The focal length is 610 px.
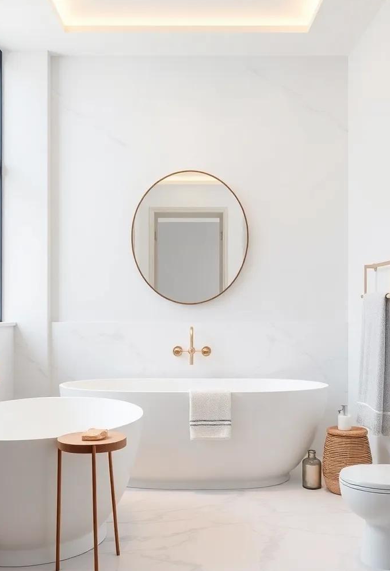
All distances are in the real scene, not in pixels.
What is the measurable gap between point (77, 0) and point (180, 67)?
0.82 m

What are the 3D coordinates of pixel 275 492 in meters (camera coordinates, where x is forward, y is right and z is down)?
(3.55, 0.47, 1.21)

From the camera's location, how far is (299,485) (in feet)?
12.1

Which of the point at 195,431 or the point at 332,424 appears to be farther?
the point at 332,424

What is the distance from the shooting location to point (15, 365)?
4170mm

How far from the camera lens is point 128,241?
4288 millimetres

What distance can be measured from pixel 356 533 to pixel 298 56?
3106mm

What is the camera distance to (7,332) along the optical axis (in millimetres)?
4027

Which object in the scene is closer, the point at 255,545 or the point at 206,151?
the point at 255,545

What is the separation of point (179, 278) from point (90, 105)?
1.36m

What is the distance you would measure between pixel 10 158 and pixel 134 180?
855mm

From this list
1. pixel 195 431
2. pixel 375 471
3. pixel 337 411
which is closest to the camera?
pixel 375 471

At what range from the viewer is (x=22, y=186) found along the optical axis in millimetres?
4231

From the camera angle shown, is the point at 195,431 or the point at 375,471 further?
the point at 195,431

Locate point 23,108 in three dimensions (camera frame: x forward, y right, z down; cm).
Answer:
(424, -118, -121)

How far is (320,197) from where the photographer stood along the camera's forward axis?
4289 mm

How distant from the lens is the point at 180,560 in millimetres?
2574

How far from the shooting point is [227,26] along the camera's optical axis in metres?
4.07

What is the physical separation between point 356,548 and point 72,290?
2.50 m

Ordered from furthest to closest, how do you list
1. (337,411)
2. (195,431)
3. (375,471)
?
(337,411) > (195,431) > (375,471)

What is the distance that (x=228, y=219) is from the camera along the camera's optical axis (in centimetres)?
427

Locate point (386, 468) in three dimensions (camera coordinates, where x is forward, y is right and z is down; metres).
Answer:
(2.72, 0.86, 0.81)

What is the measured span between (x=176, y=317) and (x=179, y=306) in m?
0.08
